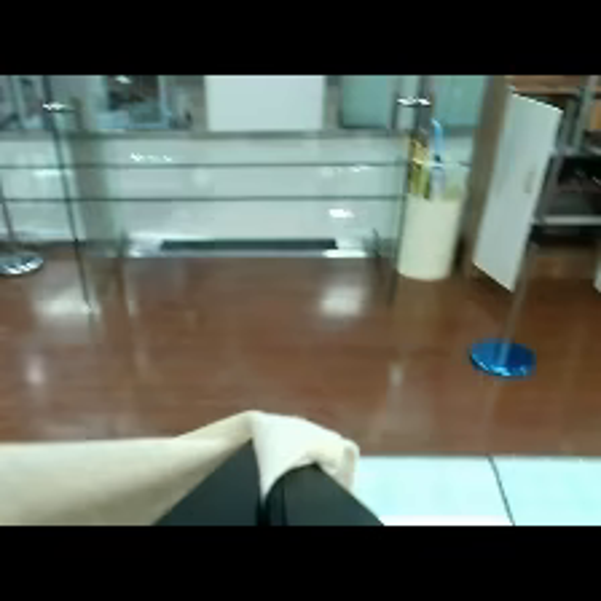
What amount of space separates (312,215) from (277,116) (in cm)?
32.6

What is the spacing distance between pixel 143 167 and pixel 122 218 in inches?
7.48

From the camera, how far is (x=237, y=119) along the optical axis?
5.821 feet

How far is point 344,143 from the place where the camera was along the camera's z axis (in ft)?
5.898

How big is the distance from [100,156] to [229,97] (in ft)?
1.416

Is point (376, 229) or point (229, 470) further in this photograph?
point (376, 229)

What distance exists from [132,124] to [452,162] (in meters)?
0.917

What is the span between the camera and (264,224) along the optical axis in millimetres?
1958

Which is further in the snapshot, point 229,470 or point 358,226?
point 358,226

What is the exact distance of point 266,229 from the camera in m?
1.969

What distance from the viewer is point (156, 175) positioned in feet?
6.176

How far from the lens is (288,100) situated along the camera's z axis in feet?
5.703

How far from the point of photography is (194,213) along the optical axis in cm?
194.6

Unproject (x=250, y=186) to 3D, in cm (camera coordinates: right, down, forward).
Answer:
(-3.1, -45.5, 189.4)

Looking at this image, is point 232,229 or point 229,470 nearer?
point 229,470

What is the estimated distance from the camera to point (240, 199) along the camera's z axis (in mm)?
1910

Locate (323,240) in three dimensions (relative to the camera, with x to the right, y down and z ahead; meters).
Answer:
(0.200, -0.301, 1.968)

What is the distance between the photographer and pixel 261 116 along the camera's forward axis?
69.57 inches

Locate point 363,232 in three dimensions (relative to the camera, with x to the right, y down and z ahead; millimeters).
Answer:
(326, -324, 1952)

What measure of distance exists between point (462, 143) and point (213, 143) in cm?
70.6

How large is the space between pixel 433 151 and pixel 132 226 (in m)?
0.946
